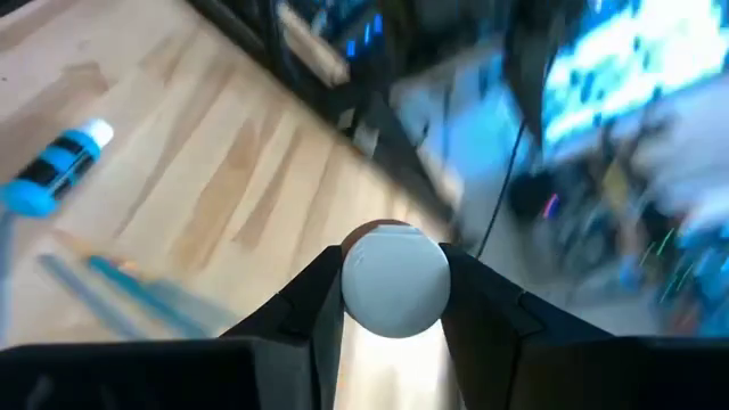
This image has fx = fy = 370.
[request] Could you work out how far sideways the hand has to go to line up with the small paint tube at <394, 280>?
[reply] Left 0.1 inches
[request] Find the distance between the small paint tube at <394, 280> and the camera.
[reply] 3.6 inches
